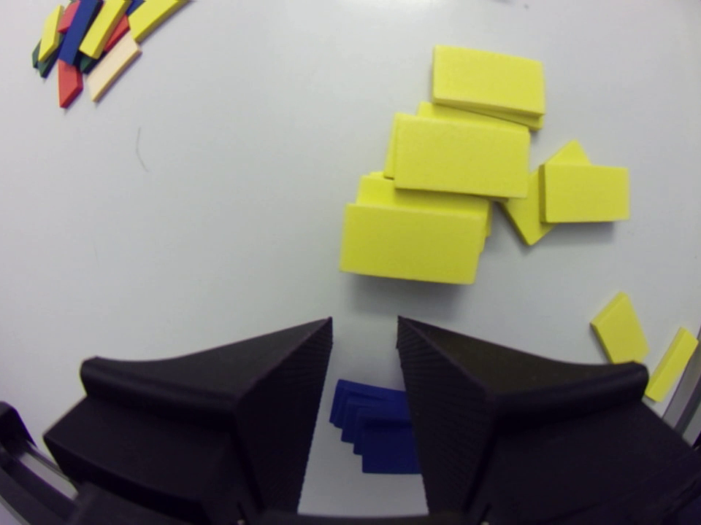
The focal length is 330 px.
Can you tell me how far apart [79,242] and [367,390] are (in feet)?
0.57

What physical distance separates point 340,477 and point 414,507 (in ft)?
0.15

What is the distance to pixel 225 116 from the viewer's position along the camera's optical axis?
0.12 metres

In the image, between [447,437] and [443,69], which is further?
[443,69]

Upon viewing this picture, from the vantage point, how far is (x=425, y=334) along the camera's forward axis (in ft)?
0.32

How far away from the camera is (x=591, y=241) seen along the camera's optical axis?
0.11 meters

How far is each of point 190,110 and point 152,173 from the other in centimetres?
3.4

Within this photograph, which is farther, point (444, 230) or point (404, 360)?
point (404, 360)

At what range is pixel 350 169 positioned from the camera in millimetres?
117

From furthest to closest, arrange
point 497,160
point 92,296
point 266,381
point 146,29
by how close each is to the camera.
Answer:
point 92,296 > point 146,29 > point 497,160 > point 266,381

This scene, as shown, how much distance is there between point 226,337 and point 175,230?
5.2 centimetres

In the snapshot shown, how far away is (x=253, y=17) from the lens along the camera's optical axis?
0.11 metres

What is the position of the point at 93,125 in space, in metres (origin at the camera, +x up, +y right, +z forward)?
(0.071, -0.141, 0.129)

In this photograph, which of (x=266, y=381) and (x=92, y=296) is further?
(x=92, y=296)

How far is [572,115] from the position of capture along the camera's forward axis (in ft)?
0.33

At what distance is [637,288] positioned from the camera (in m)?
0.11

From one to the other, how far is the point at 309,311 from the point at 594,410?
0.10 m

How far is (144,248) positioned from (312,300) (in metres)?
0.09

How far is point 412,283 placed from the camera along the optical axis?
122 mm

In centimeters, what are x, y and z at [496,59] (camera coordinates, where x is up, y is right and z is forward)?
(7.0, 5.1, 9.2)

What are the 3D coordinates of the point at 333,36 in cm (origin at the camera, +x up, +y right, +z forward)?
(8.8, -0.8, 10.8)

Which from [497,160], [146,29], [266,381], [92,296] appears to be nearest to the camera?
[266,381]

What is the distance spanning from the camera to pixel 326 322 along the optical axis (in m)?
0.12
